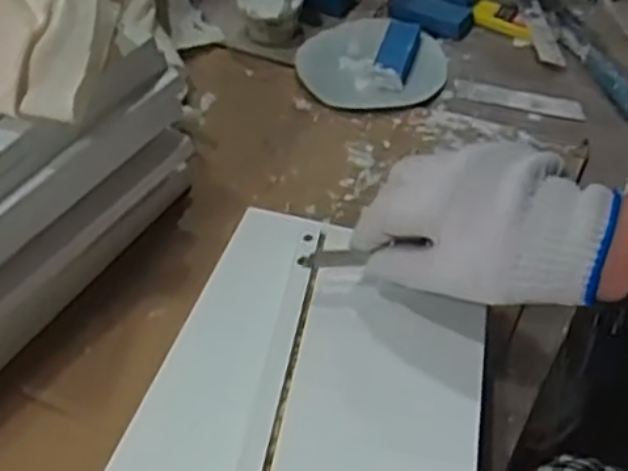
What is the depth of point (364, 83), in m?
0.636
